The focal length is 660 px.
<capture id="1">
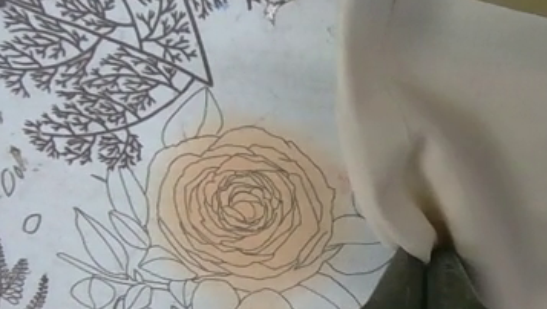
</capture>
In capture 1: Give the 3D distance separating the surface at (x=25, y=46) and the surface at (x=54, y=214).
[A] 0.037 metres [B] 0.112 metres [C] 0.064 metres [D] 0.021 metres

[A]

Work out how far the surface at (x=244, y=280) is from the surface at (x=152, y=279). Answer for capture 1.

0.021 metres

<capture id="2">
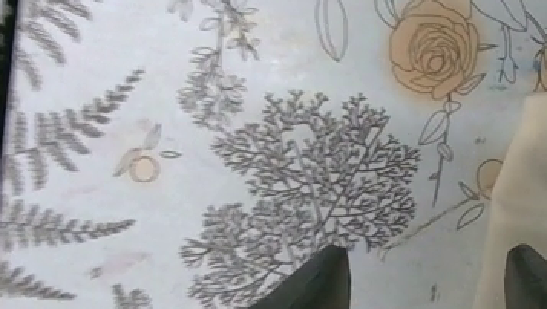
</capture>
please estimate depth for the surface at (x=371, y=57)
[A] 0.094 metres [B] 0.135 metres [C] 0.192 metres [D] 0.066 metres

[C]

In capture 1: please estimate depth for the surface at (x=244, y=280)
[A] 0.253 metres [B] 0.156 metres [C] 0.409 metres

[B]

